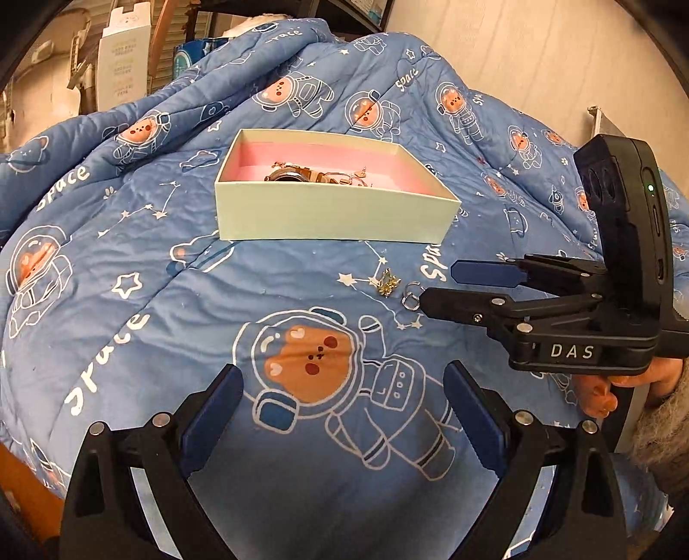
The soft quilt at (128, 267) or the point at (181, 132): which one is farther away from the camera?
The point at (181, 132)

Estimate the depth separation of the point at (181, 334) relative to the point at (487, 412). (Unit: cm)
4.8 cm

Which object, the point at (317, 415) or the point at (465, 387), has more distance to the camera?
The point at (317, 415)

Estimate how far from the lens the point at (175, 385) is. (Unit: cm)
10.0 cm

